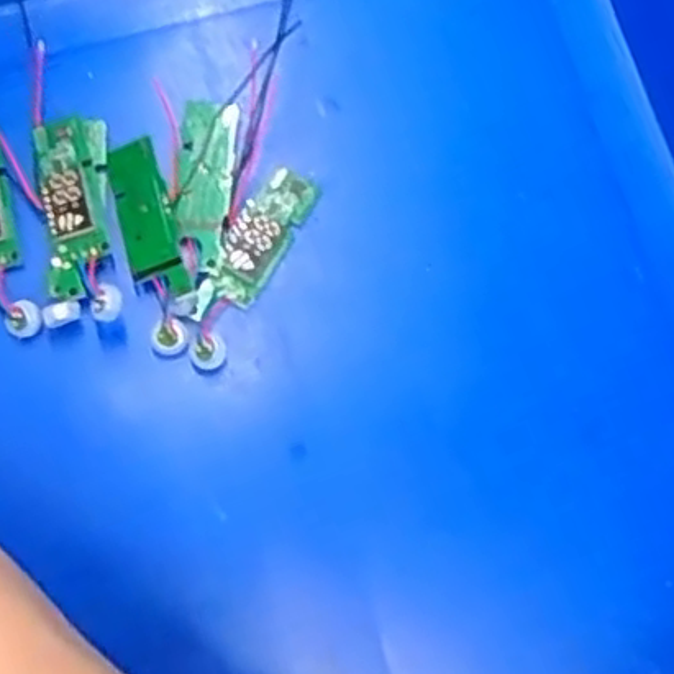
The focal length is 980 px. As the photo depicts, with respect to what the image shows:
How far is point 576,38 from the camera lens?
0.829 ft

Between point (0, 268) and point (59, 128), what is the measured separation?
0.035 m

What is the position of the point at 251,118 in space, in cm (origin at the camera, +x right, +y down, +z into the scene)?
(-2.0, -5.2, 23.3)

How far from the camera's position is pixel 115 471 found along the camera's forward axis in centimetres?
22.4

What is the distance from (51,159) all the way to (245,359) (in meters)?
0.063

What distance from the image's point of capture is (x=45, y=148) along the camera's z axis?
223 millimetres

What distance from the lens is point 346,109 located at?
239mm

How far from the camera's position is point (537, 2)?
0.253m

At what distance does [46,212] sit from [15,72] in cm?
3.9

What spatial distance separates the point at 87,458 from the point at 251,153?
0.080 metres

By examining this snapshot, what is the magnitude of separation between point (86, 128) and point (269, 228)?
0.049 metres

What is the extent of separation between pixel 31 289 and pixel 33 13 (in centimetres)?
6.9

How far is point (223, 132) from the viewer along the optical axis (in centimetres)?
23.2

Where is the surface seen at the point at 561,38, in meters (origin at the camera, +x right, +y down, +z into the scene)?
(0.057, -0.076, 0.253)

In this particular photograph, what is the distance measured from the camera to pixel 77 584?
0.713ft

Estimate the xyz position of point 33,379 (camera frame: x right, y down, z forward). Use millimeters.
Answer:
(-68, 10, 220)

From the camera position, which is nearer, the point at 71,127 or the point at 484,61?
the point at 71,127

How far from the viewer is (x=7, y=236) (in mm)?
219

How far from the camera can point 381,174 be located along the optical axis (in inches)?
9.45

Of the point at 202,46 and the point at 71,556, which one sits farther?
the point at 202,46
